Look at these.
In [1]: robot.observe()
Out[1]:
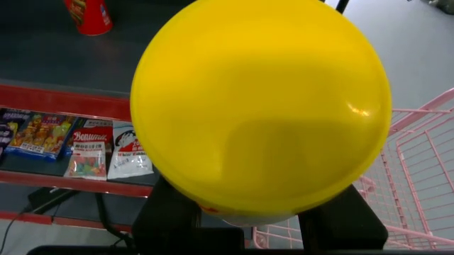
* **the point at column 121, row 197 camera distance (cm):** 107.3
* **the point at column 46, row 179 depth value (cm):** 72.0
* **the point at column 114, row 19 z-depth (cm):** 48.9
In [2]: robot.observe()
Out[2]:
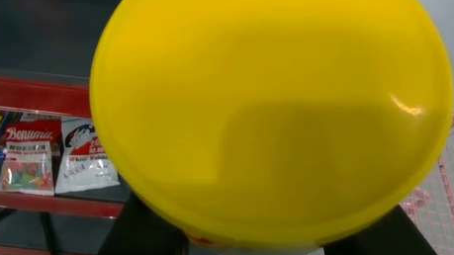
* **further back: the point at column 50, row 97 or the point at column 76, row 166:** point at column 76, row 166
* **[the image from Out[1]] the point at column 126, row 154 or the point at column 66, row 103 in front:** point at column 66, row 103
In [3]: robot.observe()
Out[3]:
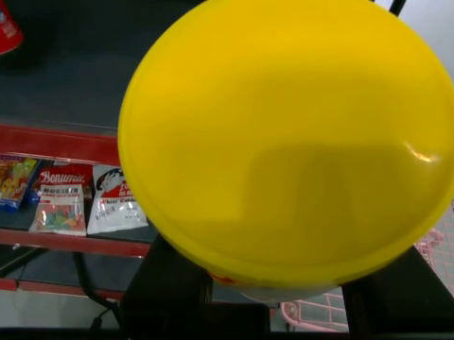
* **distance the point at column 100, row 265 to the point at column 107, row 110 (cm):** 85.9
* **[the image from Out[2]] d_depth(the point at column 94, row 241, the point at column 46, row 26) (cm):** 63.9
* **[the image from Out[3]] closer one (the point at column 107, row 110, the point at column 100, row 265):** point at column 107, row 110
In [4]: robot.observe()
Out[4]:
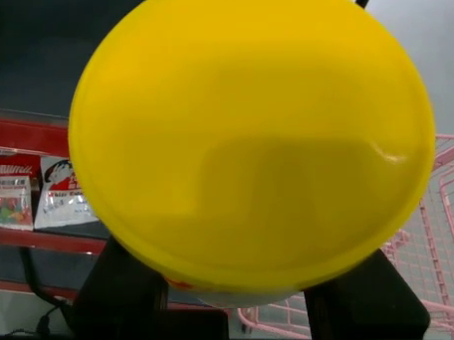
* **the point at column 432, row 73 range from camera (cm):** 199.5
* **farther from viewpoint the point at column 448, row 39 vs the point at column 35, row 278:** point at column 448, row 39
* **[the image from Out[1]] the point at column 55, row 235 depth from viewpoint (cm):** 103.6
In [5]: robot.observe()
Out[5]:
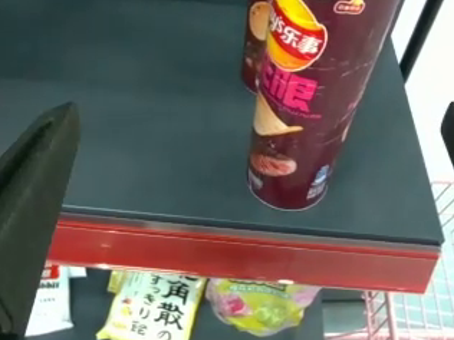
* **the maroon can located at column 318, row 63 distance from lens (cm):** 24.1
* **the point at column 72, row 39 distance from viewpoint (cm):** 48.3
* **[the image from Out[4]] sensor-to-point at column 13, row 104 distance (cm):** 35.1
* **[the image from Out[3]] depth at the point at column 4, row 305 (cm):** 110.0
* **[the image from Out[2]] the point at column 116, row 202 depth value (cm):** 71.4
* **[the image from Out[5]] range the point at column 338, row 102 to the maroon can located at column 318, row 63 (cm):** 3.3
